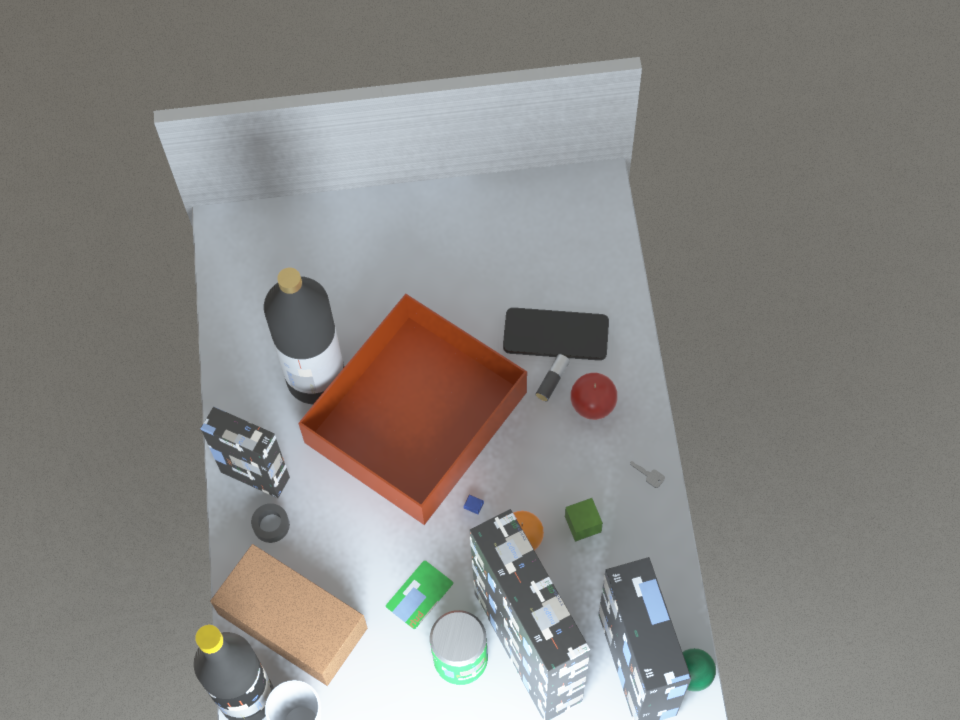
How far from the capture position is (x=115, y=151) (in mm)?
3431

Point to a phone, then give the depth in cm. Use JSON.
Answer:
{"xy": [556, 333], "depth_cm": 240.1}

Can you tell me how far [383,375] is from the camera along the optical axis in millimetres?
2384

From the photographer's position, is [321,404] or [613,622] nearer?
[613,622]

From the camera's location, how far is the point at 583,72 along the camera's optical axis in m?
2.32

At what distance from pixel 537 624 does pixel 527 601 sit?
0.03 metres

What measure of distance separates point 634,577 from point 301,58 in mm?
1839

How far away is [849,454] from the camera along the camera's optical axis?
3.11 m

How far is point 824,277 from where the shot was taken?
3.27 meters

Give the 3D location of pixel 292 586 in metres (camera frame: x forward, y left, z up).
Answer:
(2.186, 0.251, -0.304)

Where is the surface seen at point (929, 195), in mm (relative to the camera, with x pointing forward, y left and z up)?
(3344, -922, 337)

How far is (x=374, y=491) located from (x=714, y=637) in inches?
36.47

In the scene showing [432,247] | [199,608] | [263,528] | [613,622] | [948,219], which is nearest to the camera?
[613,622]

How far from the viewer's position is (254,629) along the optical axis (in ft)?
7.09

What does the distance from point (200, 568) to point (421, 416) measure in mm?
868

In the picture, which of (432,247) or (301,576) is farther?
(432,247)

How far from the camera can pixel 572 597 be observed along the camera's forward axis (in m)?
2.24

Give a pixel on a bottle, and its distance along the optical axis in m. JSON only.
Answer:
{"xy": [231, 674], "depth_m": 1.990}

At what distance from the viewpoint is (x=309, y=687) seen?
2.10m
